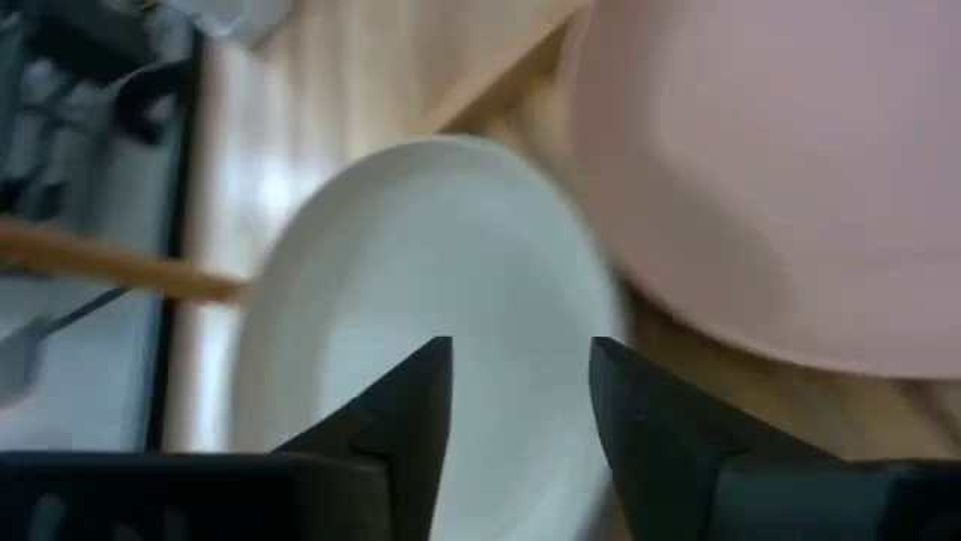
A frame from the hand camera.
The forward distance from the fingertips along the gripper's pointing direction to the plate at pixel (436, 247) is 13.1 cm.
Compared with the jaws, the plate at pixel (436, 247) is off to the left.
